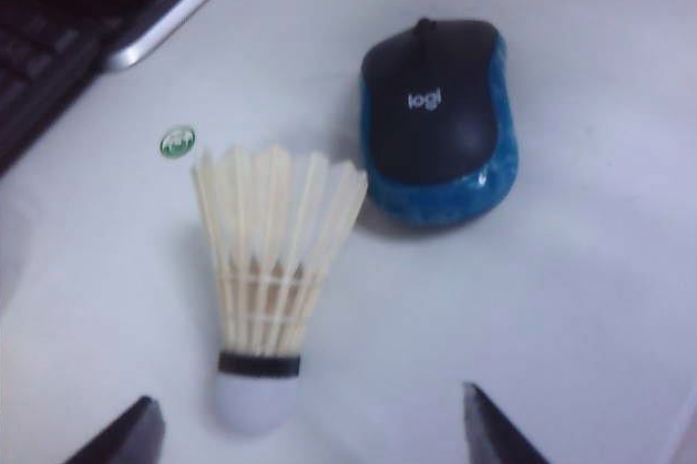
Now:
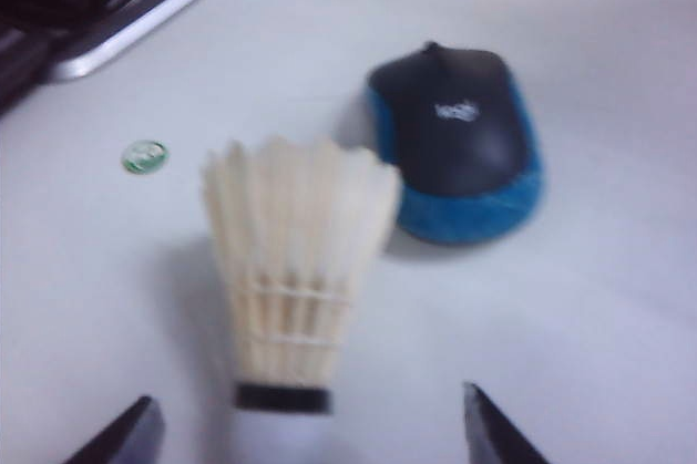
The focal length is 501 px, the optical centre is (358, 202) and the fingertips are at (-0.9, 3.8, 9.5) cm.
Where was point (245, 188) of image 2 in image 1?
[215, 189]
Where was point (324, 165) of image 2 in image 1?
[282, 168]
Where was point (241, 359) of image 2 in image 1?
[223, 331]
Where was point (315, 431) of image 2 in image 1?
[279, 393]
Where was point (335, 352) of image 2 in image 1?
[299, 327]
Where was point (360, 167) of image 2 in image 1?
[313, 170]
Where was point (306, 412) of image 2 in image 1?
[273, 377]
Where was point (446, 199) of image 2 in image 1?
[415, 188]
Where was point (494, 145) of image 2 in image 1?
[465, 131]
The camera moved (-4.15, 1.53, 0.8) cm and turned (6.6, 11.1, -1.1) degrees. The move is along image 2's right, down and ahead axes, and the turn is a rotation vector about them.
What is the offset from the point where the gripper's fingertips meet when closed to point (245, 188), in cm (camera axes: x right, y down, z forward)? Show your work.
Same point in image 1: (215, 189)
Lens distortion: small
With the camera's turn undone = (215, 189) rotated by (-6.6, -11.1, 1.1) degrees = (101, 244)
Parallax in x = 101 - 245 = -144 px
Pixels from centre = 101 - 358 = -257 px
Depth = (focal length * move right - pixels from centre * move ahead) / parallax = (501 * (-4.15) - (-257) * 0.8) / (-144) = (-2079.15 - (-205.6)) / (-144) = -1873.55 / (-144) = 13.0 cm
Right of the camera = (x - centre x) * depth / focal length = (245 - 358) * 13.0 / 501 = -2.9 cm
Down from the camera = (y - centre y) * depth / focal length = (188 - 202) * 13.0 / 501 = -0.4 cm
From the fingertips = (right, down, depth) - fingertips = (-2.9, -0.4, 13.0) - (-0.9, 3.8, 9.5) = (-2.0, -4.2, 3.5) cm
If I closed now, would that point be between the fingertips? no
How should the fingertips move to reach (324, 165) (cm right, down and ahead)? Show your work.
Same point in image 1: (282, 168)
Lens distortion: small
With the camera's turn undone = (282, 168) rotated by (-6.6, -11.1, 1.1) degrees = (179, 223)
Parallax in x = 179 - 324 = -145 px
Pixels from centre = 179 - 358 = -179 px
Depth = (focal length * move right - pixels from centre * move ahead) / parallax = (501 * (-4.15) - (-179) * 0.8) / (-145) = (-2079.15 - (-143.2)) / (-145) = -1935.95 / (-145) = 13.4 cm
Right of the camera = (x - centre x) * depth / focal length = (324 - 358) * 13.4 / 501 = -0.9 cm
Down from the camera = (y - centre y) * depth / focal length = (165 - 202) * 13.4 / 501 = -1.0 cm
From the fingertips = (right, down, depth) - fingertips = (-0.9, -1.0, 13.4) - (-0.9, 3.8, 9.5) = (0.0, -4.8, 3.9) cm
If I closed now, would that point be between the fingertips? no
